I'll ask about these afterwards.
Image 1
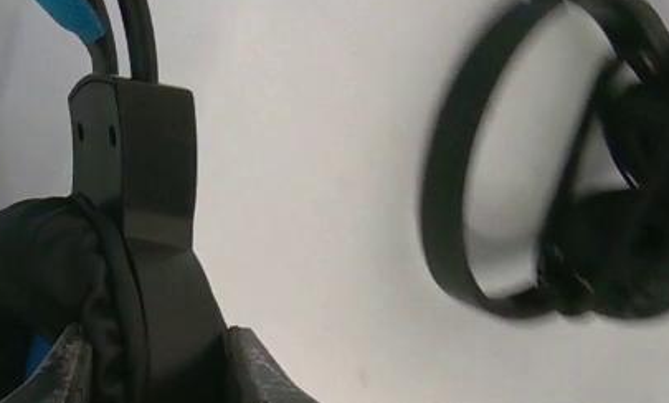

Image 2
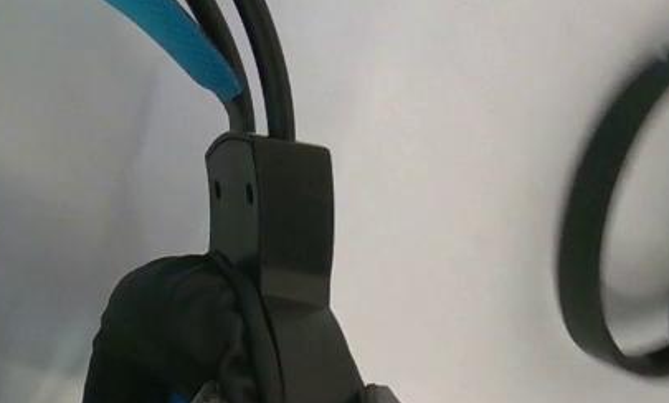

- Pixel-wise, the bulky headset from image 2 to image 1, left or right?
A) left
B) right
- A
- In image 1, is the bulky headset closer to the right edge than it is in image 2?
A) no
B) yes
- A
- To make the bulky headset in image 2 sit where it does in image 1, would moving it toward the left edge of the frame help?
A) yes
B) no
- A
